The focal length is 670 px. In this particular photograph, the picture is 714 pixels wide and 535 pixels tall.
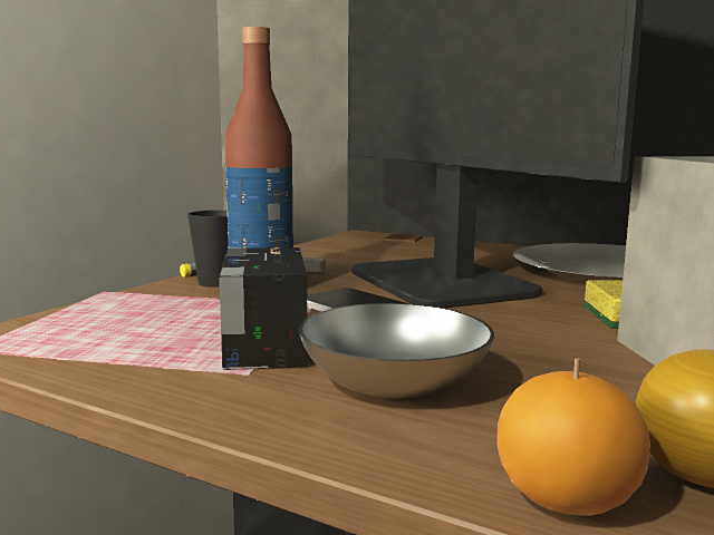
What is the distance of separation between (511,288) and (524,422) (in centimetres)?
47.2

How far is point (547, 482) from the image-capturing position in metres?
0.326

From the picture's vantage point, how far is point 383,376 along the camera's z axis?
449 millimetres

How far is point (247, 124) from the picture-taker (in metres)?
0.730

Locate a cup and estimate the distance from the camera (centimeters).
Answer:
(209, 244), 81.0 centimeters

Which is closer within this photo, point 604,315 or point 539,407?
point 539,407

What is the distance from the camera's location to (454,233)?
83.0cm

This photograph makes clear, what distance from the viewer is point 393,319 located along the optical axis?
580mm

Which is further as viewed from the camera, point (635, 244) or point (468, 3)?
point (468, 3)

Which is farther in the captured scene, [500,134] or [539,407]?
[500,134]

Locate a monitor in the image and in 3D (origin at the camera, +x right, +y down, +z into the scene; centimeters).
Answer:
(489, 114), at (14.2, -16.5, 72.9)

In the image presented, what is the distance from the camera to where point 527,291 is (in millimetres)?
781

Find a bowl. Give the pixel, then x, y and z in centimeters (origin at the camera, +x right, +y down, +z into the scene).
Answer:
[396, 341], at (3.3, 6.3, 57.2)

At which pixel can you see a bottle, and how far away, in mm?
(258, 156), 732 mm

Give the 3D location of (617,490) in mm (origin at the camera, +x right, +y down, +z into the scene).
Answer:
(124, 106, 323)

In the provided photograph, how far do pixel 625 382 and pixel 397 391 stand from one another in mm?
194

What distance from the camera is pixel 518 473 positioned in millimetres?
338

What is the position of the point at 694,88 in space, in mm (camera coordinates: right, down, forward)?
(482, -256, 975)

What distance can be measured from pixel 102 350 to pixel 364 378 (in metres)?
0.265

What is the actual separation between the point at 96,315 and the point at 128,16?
711 mm

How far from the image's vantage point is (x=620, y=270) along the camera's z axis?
92.7cm
